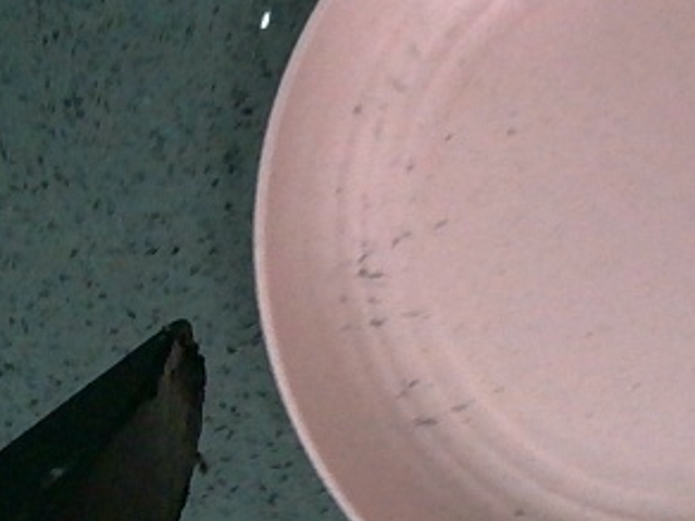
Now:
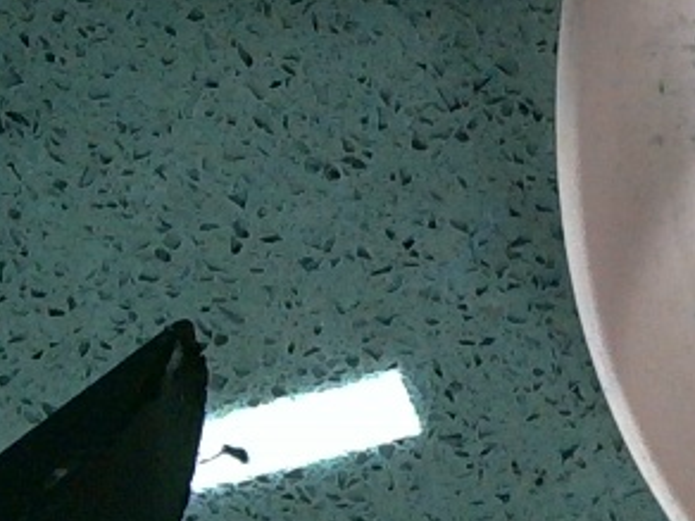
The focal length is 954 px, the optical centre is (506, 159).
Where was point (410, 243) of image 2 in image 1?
[231, 410]
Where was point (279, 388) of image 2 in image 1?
hidden
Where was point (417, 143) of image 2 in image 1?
[227, 351]
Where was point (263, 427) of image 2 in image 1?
out of view
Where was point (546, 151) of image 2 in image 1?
[299, 344]
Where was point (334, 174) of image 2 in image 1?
hidden
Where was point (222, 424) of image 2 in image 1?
out of view
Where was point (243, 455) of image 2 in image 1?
out of view
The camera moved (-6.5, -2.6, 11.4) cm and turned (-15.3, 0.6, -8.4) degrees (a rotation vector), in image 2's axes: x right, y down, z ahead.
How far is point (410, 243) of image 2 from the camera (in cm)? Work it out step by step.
In image 1: (231, 410)
Lens distortion: small
Corrected for the turn = (231, 410) rotated by (15.3, -0.6, 8.4) degrees = (213, 109)
Shift in x = 213 - 410 = -197 px
Pixels from centre = 213 - 506 = -293 px
Depth = (focal length × move right - pixels from centre × move ahead) / shift = (954 × (-6.5) - (-293) × 11.4) / (-197) = (-6201 - (-3340.2)) / (-197) = -2860.8 / (-197) = 14.5 cm
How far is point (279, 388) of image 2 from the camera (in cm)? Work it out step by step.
In image 1: hidden, so can't triangulate
Depth ≈ 15.3 cm
